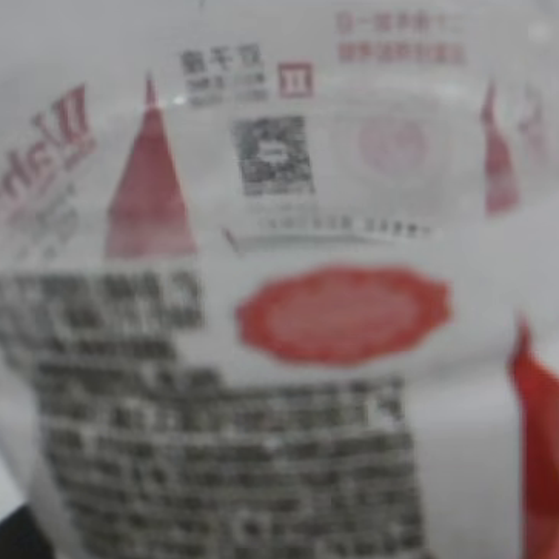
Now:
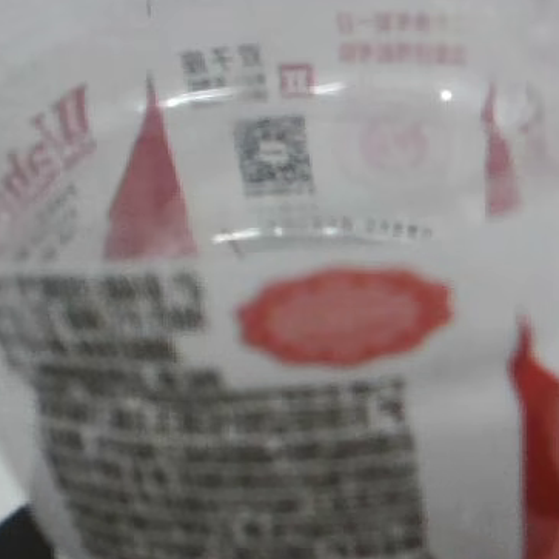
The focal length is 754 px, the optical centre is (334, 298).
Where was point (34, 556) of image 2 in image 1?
on the gripper
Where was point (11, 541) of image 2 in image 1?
on the gripper
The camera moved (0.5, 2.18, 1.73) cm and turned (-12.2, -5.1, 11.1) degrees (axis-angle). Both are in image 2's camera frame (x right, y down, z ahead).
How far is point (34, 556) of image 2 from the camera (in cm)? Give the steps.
Match in image 1: it moves with the camera, so can't triangulate
Depth ≈ 7.9 cm
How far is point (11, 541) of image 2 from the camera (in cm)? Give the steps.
Match in image 1: it moves with the camera, so can't triangulate
Depth ≈ 8.2 cm
